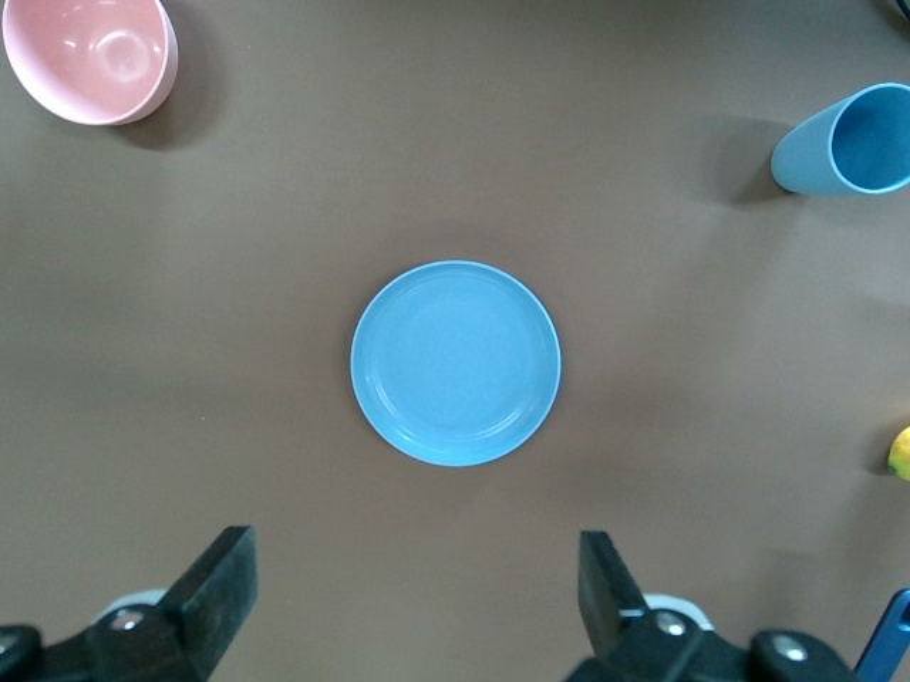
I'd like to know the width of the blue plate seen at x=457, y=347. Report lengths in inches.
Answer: About 7.8 in.
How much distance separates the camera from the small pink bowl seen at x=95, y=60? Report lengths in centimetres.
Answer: About 49.0 cm.
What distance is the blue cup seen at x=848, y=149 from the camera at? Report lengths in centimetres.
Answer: About 47.5 cm.
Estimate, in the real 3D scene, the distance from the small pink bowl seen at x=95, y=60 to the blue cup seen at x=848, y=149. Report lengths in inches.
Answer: About 26.4 in.
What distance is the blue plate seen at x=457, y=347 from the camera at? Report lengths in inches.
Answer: About 21.1 in.
